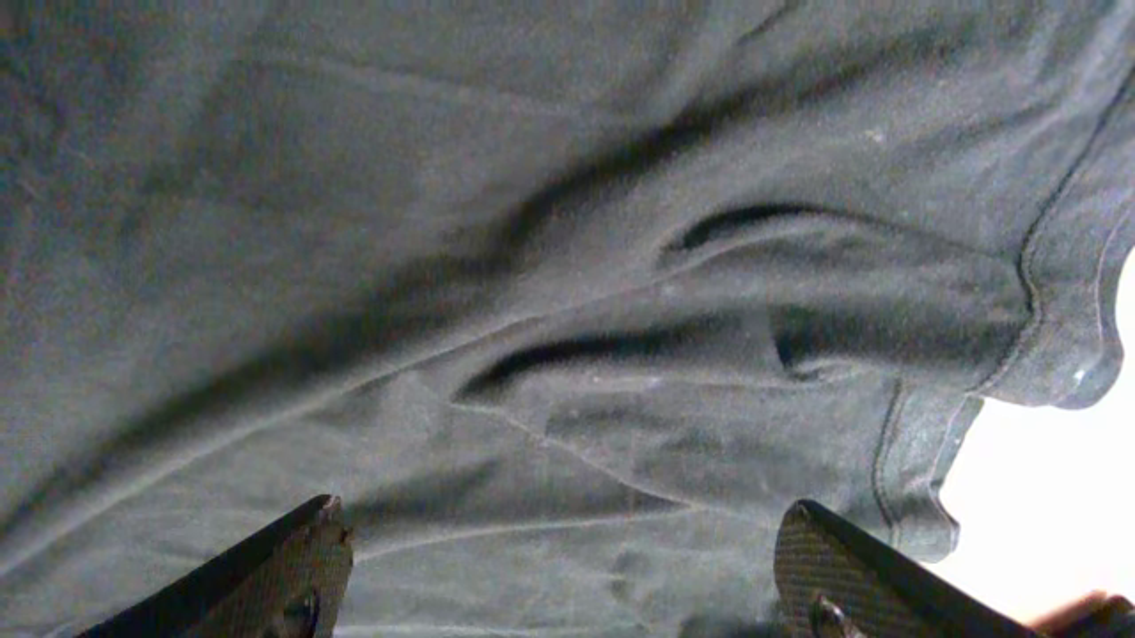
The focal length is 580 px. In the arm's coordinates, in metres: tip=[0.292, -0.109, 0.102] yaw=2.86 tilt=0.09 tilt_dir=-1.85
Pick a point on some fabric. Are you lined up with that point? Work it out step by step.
Fabric: pixel (577, 277)
Going straight down, the gripper lands at: (564, 314)
Gap right in the image ≈ 0.004 m
Gap up in the image ≈ 0.014 m
Image right, in the arm's axes = (cos(yaw), sin(yaw)) = (cos(2.86), sin(2.86)) = (-0.961, 0.278)
Image up, in the arm's axes = (-sin(yaw), cos(yaw)) = (-0.278, -0.961)
Move = gap right · image right + gap up · image up = 0.004 · (-0.961, 0.278) + 0.014 · (-0.278, -0.961) = (-0.008, -0.012) m
New position = tip + move = (0.292, -0.109) + (-0.008, -0.012) = (0.284, -0.121) m
Length of the move = √((-0.008)² + (-0.012)²) = 0.014 m
Lined up (within 0.02 m)? 0.014 < 0.02, so yes
